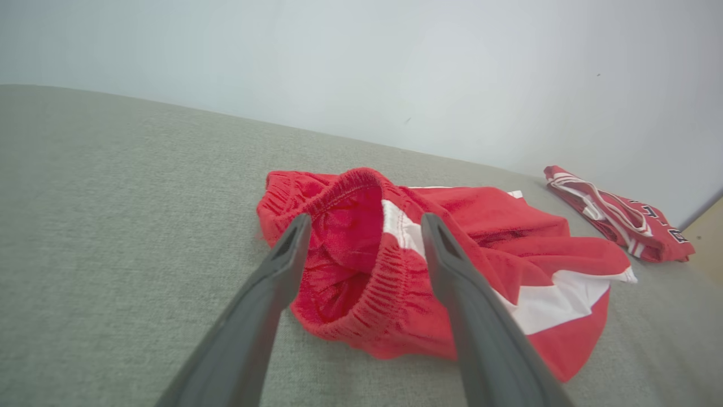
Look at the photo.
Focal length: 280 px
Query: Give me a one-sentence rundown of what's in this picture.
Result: Two gripper fingers reach toward a crumpled red and white garment on a gray surface, with a folded red and white cloth item off to the right near a pale wall.
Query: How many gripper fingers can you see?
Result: Two fingers
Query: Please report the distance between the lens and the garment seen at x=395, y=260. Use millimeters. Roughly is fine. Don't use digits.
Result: One hundred twenty-two millimetres.
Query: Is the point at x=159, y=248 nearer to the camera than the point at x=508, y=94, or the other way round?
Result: The point at x=159, y=248.
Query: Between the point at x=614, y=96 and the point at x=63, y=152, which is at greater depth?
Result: The point at x=614, y=96.
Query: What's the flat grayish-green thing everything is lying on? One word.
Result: Surface
